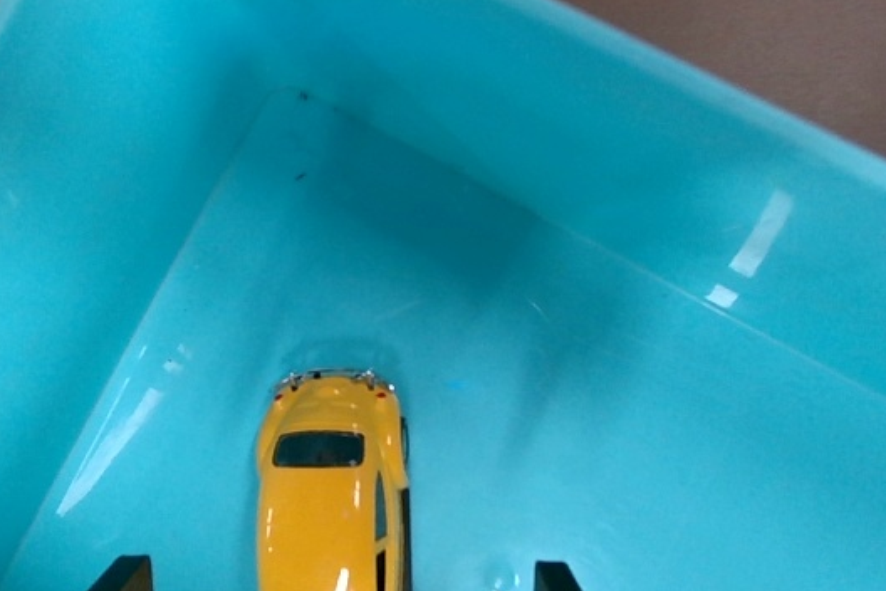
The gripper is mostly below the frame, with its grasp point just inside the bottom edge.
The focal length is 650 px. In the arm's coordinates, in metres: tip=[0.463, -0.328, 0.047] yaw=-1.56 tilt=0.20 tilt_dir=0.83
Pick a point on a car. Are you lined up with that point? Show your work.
Car: pixel (336, 556)
Spot straight below the gripper: (363, 550)
Offset right in the picture ≈ -0.008 m
Offset up in the picture ≈ -0.002 m
Picture right, in the arm's axes = (cos(yaw), sin(yaw)) = (cos(-1.56), sin(-1.56)) = (0.011, -1.000)
Picture up, in the arm's axes = (-sin(yaw), cos(yaw)) = (1.000, 0.011)
Move = offset right · picture right + offset up · picture up = -0.008 · (0.011, -1.000) + (-0.002) · (1.000, 0.011) = (-0.002, 0.008) m
New position = tip + move = (0.463, -0.328) + (-0.002, 0.008) = (0.461, -0.320) m
Length of the move = √((-0.002)² + 0.008²) = 0.008 m
Lined up (within 0.02 m)? 0.008 < 0.02, so yes
